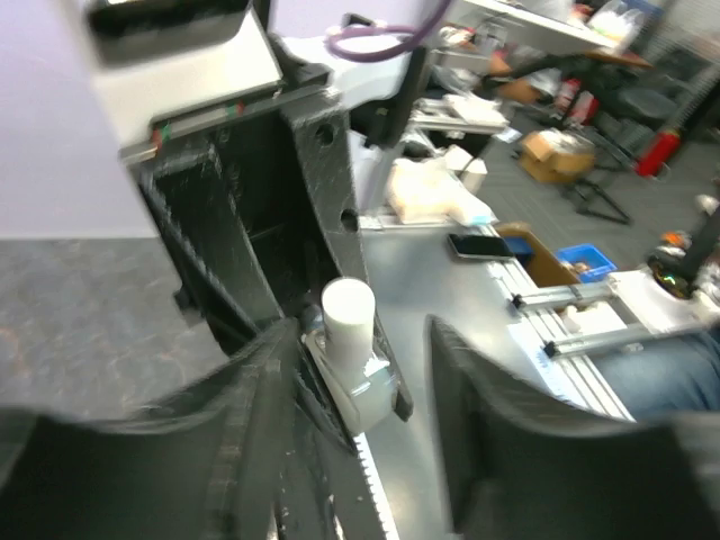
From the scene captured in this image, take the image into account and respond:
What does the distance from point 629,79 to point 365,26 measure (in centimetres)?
385.9

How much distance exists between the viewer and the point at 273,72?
154 mm

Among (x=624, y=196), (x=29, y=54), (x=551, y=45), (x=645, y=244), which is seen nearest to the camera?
(x=29, y=54)

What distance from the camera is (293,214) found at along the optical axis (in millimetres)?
181

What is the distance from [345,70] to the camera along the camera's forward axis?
34.9cm

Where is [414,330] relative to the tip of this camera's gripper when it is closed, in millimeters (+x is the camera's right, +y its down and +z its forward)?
(83, 81, 595)

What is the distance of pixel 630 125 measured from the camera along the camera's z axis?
11.758ft

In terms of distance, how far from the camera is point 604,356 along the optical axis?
2.725 ft

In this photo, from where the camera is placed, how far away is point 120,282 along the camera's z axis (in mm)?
661

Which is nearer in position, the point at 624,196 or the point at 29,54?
the point at 29,54

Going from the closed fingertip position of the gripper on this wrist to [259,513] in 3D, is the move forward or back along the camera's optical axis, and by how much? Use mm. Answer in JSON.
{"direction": "back", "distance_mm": 58}

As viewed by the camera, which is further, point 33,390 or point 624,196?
point 624,196

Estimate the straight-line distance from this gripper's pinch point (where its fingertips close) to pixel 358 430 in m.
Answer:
0.039

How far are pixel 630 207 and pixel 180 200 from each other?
12.181 feet

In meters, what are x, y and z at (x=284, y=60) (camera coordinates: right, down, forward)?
(-0.030, -0.076, 0.157)

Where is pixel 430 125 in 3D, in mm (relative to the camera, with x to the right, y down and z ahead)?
(192, -440, 1326)

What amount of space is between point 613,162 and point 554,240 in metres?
1.605

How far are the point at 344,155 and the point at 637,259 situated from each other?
3.077m

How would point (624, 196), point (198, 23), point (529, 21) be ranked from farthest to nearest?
point (624, 196)
point (529, 21)
point (198, 23)

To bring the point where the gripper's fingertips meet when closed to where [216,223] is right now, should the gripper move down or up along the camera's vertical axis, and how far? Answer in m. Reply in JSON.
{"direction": "up", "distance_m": 0.034}

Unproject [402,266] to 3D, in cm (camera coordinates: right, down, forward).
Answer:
(6.9, -1.0, 85.3)

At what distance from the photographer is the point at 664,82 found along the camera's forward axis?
3.499 meters

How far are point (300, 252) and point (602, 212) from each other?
10.964 feet

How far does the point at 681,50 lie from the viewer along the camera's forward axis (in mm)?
3438

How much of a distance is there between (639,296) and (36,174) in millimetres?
1131

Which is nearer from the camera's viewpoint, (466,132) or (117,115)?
(117,115)

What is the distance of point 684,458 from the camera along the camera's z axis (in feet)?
0.113
